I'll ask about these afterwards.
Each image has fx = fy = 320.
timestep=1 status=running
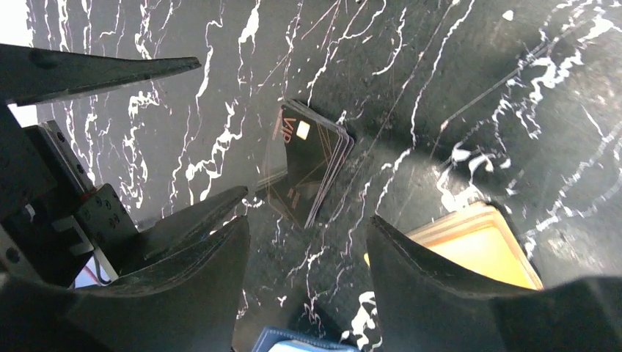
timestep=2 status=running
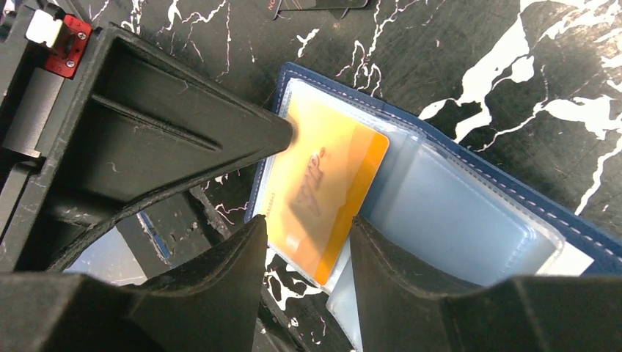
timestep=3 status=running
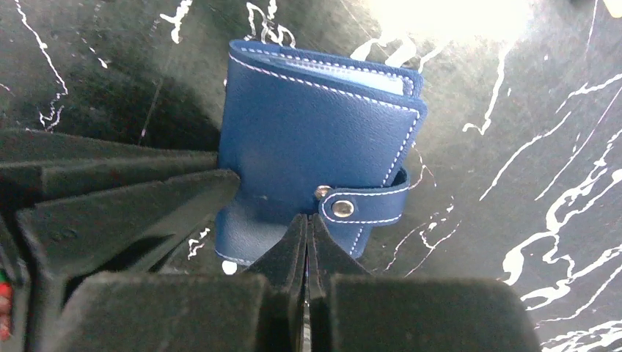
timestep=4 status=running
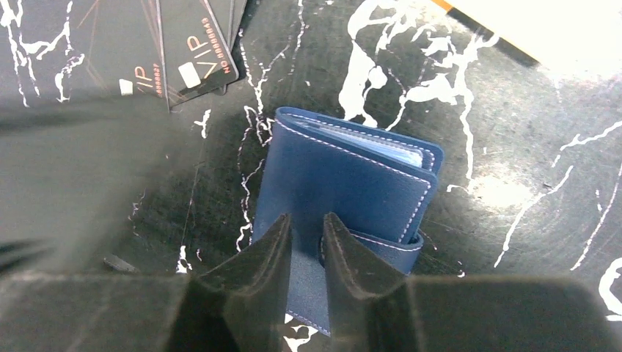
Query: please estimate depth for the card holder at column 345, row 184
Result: 5.2 inches.
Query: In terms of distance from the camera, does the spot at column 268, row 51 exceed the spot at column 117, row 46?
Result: No.
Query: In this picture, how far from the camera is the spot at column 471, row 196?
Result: 5.5 inches.
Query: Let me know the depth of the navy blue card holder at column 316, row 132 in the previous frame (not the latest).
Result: 4.9 inches.
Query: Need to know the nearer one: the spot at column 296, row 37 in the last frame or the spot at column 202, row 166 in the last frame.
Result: The spot at column 296, row 37 in the last frame.
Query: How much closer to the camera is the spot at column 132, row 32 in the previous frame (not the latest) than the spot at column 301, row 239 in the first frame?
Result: 6.2 inches.
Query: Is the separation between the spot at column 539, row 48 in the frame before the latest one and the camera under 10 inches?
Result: Yes.
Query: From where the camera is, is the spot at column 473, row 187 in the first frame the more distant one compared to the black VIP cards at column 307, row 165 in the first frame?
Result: No.
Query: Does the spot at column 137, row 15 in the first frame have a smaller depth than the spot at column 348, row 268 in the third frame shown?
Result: No.
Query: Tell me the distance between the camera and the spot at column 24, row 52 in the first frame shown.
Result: 4.8 inches.
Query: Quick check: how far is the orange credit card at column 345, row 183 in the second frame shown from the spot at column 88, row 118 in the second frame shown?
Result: 4.1 inches.
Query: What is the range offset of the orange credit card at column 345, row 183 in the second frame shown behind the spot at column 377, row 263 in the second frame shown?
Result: 2.3 inches.
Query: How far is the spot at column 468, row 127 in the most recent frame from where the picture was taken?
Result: 5.1 inches.
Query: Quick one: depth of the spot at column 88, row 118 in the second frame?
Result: 4.4 inches.
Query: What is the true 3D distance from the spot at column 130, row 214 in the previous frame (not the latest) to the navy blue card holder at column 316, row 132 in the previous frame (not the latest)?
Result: 2.7 inches.
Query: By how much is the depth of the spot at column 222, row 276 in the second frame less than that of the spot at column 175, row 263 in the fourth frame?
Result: 5.5 inches.
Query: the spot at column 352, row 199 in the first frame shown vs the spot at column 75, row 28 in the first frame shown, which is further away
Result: The spot at column 75, row 28 in the first frame shown.
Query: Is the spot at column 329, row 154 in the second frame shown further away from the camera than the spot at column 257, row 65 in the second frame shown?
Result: No.
